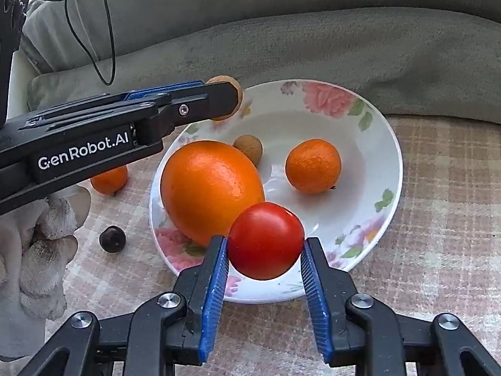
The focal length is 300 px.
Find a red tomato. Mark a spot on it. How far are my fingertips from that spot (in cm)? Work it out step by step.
Where the fingertips would meet: pixel (264, 251), depth ≈ 12.9 cm
Red tomato: pixel (266, 240), depth ≈ 10.8 cm
Forward = object depth - fingertip depth = 10.8 - 12.9 = -2.1 cm
Right of the fingertips ≈ 0.1 cm
Down from the fingertips ≈ -1.0 cm
Total distance = √(forward² + right² + down²) = √((-2.1)² + 0.1² + (-1.0)²) = 2.3 cm
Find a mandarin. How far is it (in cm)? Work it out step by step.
Position in the image: (313, 165)
Edges: (287, 177), (339, 156)
Span in pixels = √((339 - 287)² + (177 - 156)²) = 56 px
True span ≈ 3.7 cm
Depth = focal length × true span / span in pixels = 300 × 3.7 / 56 = 19.8 cm
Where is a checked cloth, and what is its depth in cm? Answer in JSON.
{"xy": [498, 251], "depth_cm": 13.9}
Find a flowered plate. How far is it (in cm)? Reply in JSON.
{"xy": [391, 151], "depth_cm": 17.3}
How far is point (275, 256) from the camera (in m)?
0.108
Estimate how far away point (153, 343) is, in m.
0.059
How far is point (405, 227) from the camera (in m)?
0.174
